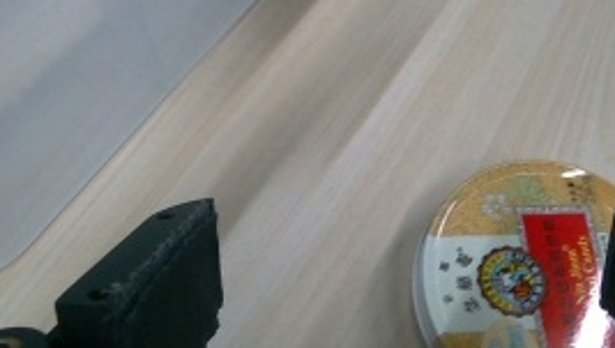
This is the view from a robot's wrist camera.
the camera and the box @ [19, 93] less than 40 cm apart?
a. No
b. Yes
b. Yes
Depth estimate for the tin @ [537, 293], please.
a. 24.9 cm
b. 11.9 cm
b. 11.9 cm
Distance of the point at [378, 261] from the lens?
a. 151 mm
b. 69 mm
a. 151 mm
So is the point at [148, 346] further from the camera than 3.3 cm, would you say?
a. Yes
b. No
a. Yes
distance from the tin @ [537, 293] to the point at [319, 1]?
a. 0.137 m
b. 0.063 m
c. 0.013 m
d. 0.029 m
a. 0.137 m
